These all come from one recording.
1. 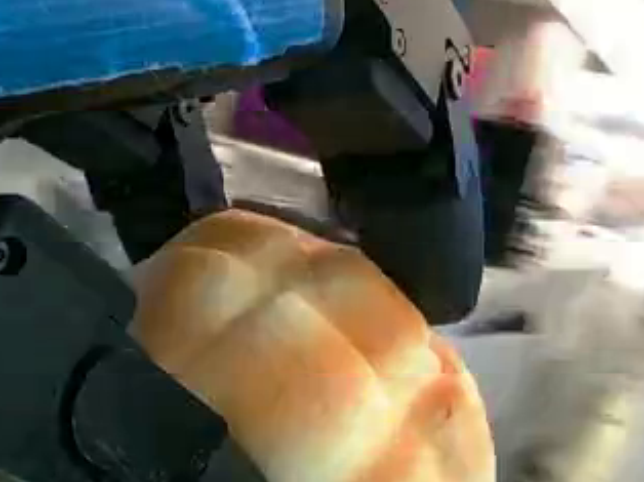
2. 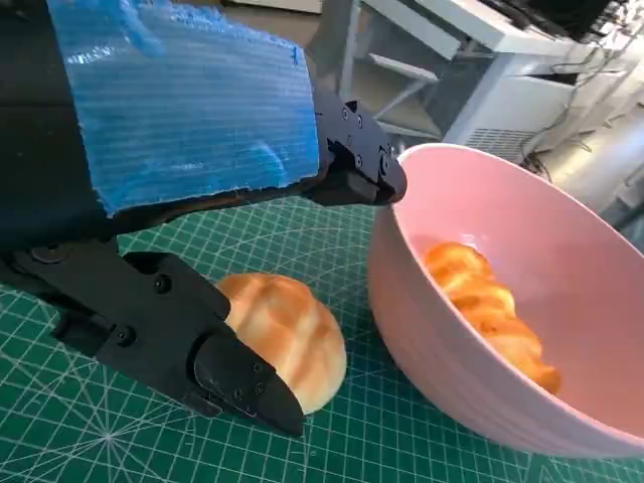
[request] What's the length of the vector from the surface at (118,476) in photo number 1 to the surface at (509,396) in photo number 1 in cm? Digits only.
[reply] 222.5
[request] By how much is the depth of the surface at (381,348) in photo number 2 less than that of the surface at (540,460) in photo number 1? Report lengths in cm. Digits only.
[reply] 285.6
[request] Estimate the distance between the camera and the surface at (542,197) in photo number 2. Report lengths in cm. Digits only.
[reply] 28.3
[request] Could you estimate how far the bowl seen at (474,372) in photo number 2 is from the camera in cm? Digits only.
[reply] 15.5
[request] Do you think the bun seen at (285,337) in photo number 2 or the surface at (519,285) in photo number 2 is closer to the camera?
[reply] bun seen at (285,337) in photo number 2
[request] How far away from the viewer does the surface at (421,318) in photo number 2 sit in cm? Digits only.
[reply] 16.8
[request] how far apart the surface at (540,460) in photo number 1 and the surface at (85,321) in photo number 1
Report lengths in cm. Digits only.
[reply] 324.4
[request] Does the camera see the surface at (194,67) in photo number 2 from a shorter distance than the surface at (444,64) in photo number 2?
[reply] yes
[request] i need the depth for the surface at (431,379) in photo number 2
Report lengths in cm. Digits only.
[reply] 18.1
